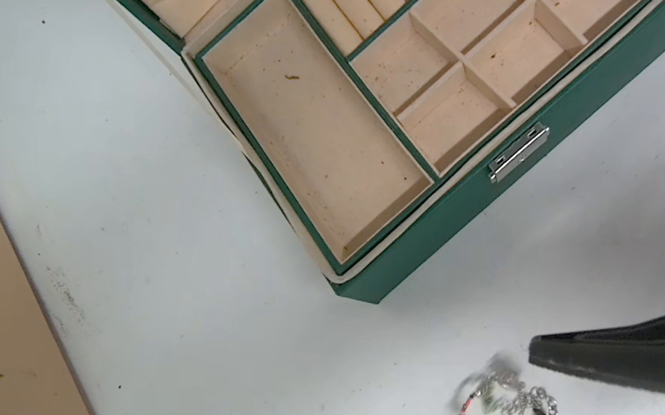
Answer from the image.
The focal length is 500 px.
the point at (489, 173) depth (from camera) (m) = 0.249
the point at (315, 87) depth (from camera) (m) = 0.303
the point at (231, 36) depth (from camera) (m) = 0.323
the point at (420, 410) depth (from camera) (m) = 0.285
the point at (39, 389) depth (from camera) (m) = 0.357
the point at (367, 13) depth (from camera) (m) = 0.295
